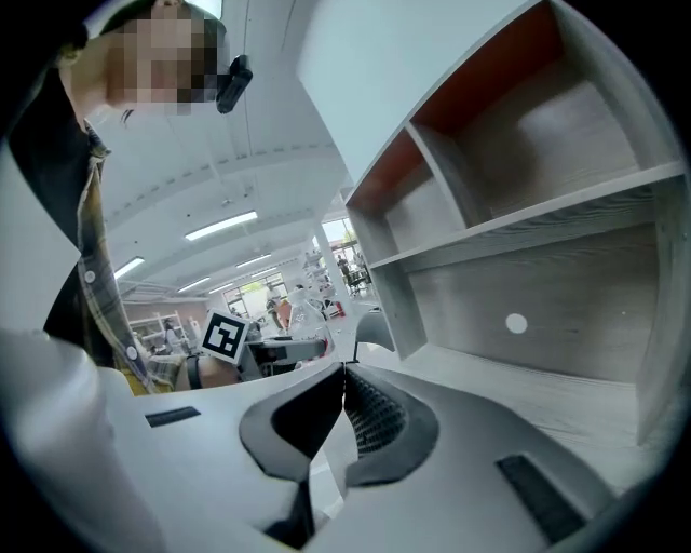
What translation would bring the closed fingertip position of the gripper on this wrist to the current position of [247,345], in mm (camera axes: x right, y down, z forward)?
(-140, 43, 105)

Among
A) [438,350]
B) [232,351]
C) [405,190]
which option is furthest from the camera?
[438,350]

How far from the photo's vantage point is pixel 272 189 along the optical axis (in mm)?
2376

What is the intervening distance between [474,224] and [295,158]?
234.3 cm

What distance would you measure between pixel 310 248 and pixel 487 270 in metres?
4.300

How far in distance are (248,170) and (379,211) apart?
206.6 centimetres

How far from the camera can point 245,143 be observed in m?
1.330

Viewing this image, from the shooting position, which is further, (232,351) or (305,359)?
(305,359)

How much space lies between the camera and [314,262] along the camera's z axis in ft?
13.534

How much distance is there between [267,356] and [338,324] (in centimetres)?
334.8

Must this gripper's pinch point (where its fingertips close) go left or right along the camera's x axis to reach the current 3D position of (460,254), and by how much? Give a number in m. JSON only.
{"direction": "right", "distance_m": 0.271}

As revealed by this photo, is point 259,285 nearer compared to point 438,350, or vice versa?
point 438,350

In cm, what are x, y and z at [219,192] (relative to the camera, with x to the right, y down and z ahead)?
(-183.9, -127.8, 183.8)

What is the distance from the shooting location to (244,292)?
4.078 metres

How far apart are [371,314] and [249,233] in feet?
11.100

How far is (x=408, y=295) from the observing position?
517 millimetres

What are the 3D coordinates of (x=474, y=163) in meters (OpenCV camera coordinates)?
(0.247, -0.226, 0.224)

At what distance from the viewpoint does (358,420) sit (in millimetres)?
85

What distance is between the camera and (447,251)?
356 mm

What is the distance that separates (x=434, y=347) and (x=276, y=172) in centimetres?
271.2

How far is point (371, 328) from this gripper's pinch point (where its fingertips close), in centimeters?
82.2

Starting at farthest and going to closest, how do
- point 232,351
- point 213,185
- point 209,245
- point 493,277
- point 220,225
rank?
point 209,245 > point 220,225 > point 213,185 > point 493,277 > point 232,351

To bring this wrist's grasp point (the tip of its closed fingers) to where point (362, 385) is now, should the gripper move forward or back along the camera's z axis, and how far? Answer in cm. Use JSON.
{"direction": "back", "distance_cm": 2.2}

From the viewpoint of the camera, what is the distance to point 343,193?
47.4 cm

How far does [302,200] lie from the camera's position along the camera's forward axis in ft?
10.214

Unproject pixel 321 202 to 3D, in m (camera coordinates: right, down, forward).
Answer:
(-0.547, -1.702, 3.314)
